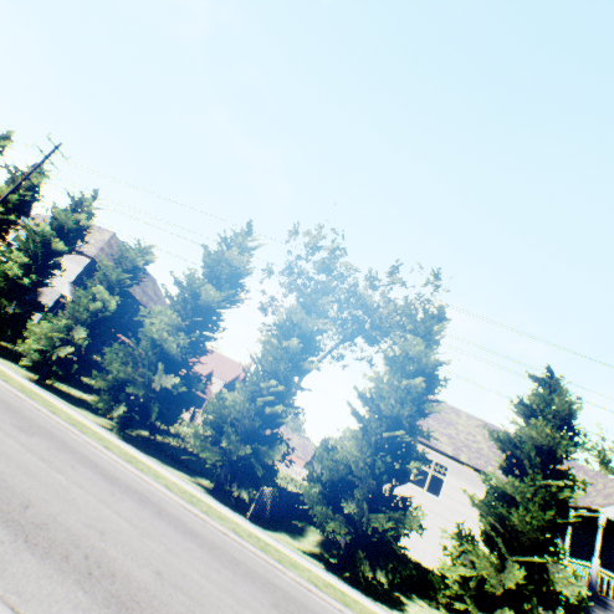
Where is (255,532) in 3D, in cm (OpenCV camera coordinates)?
(-175, 760, 1422)

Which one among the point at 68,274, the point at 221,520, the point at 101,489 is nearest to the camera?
the point at 101,489

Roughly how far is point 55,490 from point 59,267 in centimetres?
2004

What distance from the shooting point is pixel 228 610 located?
23.8 feet

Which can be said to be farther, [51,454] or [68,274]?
[68,274]

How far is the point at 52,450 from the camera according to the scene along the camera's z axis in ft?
34.7

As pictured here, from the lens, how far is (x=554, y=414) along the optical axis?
1656cm

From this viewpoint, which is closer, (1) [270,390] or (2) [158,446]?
(1) [270,390]

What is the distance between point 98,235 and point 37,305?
15.5 metres

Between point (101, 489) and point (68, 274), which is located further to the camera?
point (68, 274)

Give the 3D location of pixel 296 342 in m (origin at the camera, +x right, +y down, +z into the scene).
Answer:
(-0.48, 1.58, 18.52)

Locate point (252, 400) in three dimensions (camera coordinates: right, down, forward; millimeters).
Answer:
(-2363, 4053, 17847)

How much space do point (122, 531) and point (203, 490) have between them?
966 cm

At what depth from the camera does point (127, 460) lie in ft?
45.5

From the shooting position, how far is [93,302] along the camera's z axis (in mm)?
20858

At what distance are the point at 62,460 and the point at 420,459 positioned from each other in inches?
516

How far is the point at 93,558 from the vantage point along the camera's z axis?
6.31 m

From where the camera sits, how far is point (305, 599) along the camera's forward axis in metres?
10.4

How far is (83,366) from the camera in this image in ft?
71.7

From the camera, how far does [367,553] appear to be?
15.1 m

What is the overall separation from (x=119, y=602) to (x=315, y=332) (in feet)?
45.4

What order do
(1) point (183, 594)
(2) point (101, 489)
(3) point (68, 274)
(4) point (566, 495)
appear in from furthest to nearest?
(3) point (68, 274) → (4) point (566, 495) → (2) point (101, 489) → (1) point (183, 594)

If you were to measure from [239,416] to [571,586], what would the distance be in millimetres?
12914
